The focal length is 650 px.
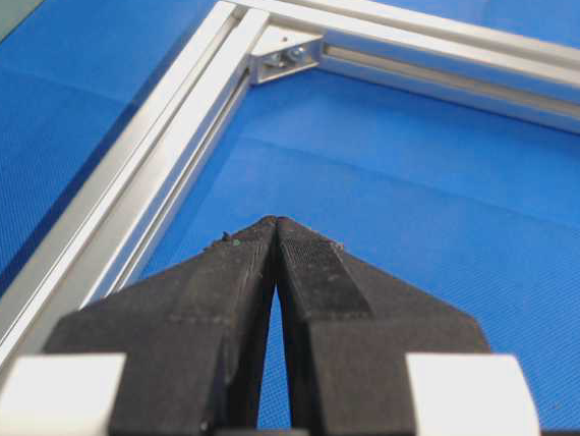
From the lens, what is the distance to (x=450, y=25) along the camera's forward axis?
32.8 cm

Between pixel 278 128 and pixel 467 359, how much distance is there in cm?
25.9

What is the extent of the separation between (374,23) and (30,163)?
182 mm

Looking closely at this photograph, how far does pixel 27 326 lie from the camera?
21.1cm

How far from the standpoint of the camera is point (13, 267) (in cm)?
26.3

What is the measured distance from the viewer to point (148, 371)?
68mm

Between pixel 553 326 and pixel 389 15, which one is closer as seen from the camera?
pixel 553 326

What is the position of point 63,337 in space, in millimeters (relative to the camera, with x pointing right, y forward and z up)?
(-26, 73, -14)

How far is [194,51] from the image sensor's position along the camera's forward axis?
0.31m

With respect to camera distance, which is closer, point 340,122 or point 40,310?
point 40,310

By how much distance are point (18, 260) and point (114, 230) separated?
0.06 metres

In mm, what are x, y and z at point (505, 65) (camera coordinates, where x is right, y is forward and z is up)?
(103, 313, 73)

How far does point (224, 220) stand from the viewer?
28.4 centimetres

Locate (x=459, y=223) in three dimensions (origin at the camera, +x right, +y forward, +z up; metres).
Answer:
(0.075, 0.292, -0.002)

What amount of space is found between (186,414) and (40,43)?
34.0 centimetres

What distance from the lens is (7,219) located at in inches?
10.92

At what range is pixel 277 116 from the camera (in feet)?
1.07

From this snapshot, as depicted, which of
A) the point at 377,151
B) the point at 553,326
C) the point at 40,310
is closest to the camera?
the point at 40,310

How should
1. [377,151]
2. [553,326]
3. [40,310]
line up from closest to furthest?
[40,310]
[553,326]
[377,151]

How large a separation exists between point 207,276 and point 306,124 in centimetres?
23.4

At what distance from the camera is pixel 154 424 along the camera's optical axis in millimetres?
61

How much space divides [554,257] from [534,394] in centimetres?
6.8

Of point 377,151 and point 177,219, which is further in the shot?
point 377,151
